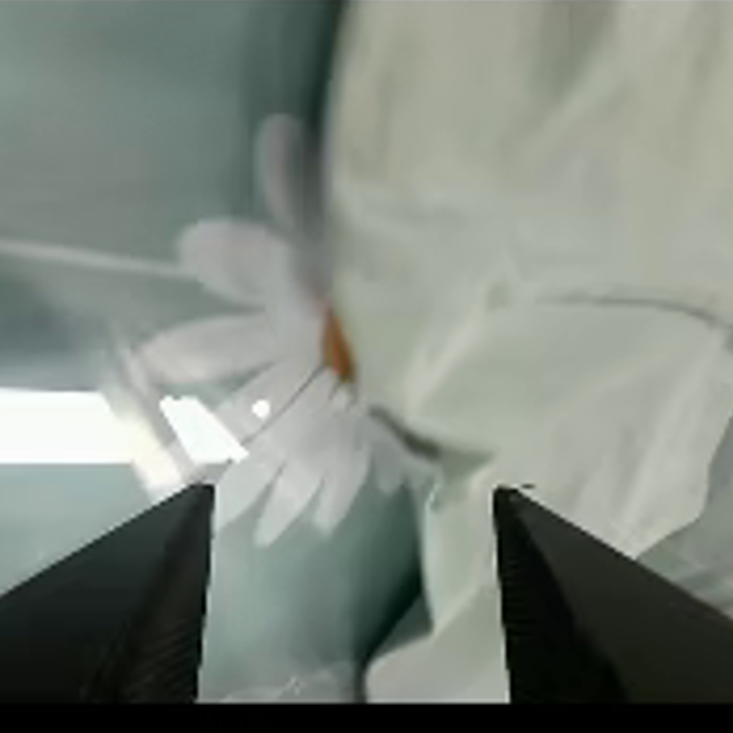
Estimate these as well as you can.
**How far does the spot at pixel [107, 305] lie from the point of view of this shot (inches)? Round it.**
7 inches

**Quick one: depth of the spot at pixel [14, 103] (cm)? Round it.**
14 centimeters

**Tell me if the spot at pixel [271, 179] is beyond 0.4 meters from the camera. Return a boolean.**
false

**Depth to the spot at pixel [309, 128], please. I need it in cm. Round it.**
18 centimeters

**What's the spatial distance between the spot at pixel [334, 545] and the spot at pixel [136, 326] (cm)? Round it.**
11 centimeters

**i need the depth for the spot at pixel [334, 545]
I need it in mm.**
266 millimeters

